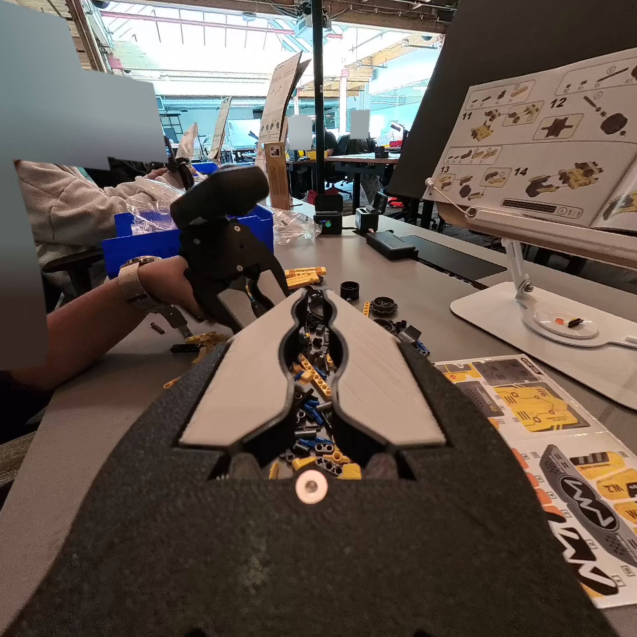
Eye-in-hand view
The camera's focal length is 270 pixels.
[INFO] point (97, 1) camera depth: 410 centimetres
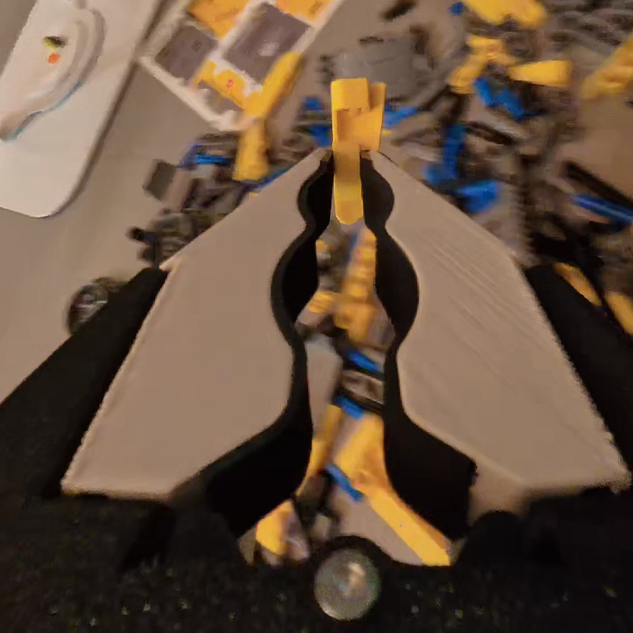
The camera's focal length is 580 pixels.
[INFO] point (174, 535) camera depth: 7 centimetres
